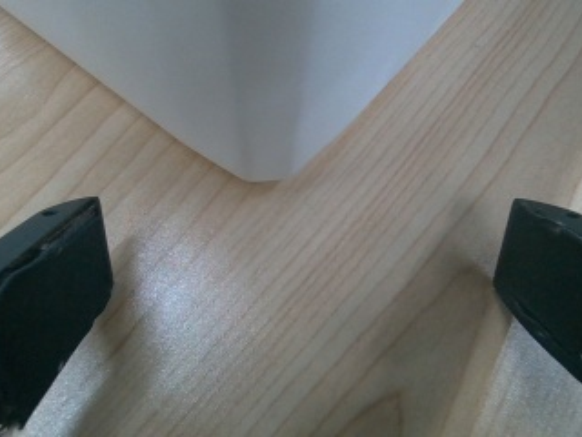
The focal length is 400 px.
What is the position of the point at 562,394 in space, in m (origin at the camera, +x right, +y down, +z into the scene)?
(0.062, 0.040, 0.092)

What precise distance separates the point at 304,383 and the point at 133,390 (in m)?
0.039

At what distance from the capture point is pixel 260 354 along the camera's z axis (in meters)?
0.093

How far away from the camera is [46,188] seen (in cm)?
10.6

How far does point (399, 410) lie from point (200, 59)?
8.3 centimetres

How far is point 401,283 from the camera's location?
0.101 metres

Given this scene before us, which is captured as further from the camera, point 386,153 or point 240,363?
point 386,153

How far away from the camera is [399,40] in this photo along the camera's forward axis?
0.310ft

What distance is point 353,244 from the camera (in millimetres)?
104

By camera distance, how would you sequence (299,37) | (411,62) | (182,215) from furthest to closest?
(411,62)
(182,215)
(299,37)

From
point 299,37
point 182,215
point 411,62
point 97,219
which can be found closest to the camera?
point 299,37

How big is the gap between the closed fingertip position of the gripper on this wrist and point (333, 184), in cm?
1.2

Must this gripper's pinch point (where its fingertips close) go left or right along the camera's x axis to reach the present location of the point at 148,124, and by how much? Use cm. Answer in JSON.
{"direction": "left", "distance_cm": 4.3}

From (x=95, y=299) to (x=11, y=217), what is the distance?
0.045 m

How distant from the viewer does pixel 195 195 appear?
107 mm

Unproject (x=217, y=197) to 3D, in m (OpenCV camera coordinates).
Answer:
(-0.020, -0.006, 0.107)

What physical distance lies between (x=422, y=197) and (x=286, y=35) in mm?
70

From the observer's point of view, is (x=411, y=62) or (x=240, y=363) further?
(x=411, y=62)

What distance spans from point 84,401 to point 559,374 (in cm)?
11.0

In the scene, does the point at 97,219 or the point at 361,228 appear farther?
the point at 361,228

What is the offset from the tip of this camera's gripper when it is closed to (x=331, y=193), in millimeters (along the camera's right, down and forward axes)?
(10, -2, 2)

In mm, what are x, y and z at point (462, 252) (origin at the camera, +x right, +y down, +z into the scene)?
(45, 9, 104)

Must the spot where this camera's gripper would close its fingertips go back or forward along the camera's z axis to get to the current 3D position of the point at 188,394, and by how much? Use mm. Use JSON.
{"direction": "back", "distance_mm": 19}

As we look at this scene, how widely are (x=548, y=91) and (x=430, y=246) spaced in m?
0.068

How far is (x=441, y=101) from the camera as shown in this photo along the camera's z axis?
123 mm

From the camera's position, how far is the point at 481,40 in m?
0.134

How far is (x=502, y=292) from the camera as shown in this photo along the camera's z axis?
0.316 feet
